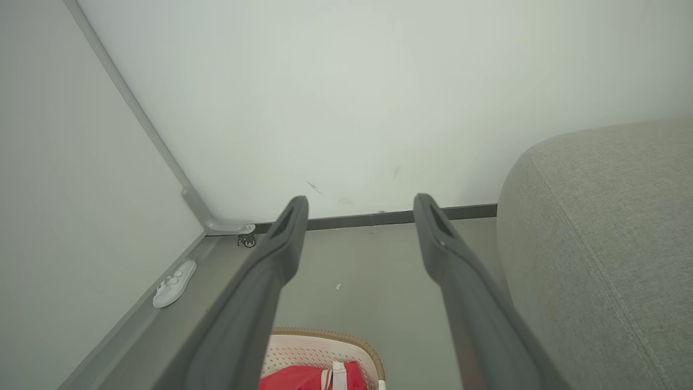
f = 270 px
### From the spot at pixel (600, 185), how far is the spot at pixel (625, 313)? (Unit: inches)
Around 5.7 in

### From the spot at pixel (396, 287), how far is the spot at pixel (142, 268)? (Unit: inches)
Around 28.5 in

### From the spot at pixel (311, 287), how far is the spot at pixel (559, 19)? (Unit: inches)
Around 31.4 in

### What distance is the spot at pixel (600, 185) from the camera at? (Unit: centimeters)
Around 28.4 cm

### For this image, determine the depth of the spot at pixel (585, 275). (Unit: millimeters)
Around 243 mm

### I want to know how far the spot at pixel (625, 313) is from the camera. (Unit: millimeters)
Around 200 mm

